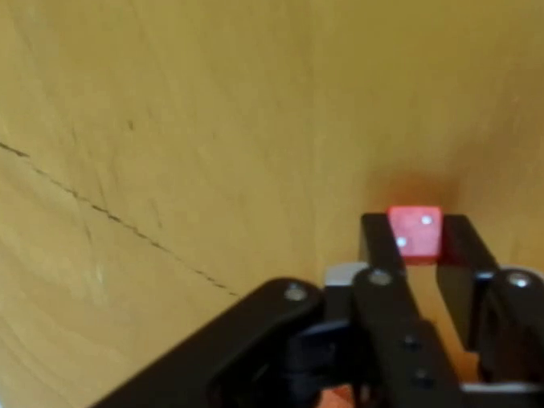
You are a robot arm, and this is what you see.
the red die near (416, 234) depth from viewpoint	0.162 m
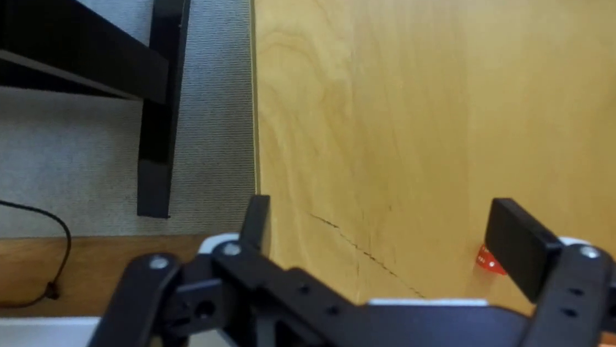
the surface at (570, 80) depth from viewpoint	0.274 m
